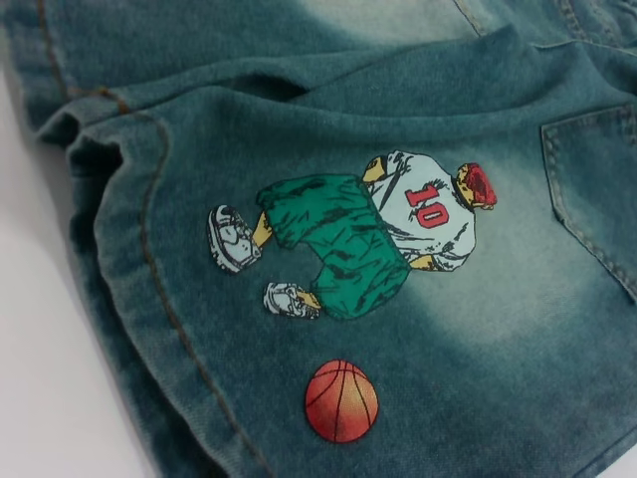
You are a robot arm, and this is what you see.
Give an estimate of the distance between pixel 536,215 and the shorts at 119,288. Report lengths in mm.
Approx. 229 millimeters
what depth is the shorts at 119,288 at
Report lengths in mm.
Approx. 182 millimeters
Which has the larger depth value, pixel 597,75 or pixel 347,291?
Pixel 597,75
Is the camera closer to pixel 477,93 than to pixel 394,250? True or false?
False
